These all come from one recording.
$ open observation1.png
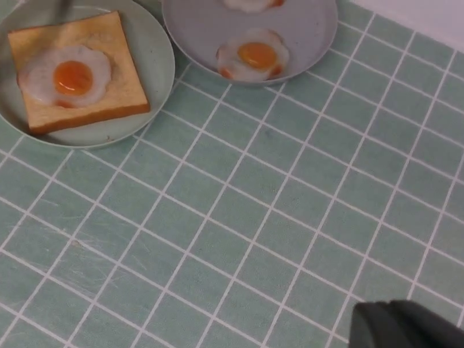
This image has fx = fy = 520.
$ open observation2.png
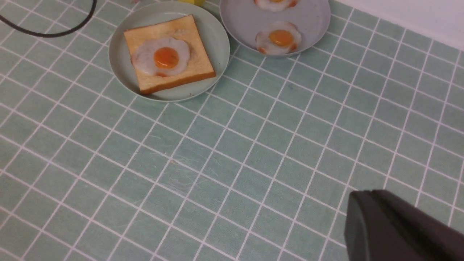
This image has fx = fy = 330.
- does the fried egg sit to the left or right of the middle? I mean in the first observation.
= left
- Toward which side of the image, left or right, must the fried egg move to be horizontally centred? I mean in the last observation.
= right
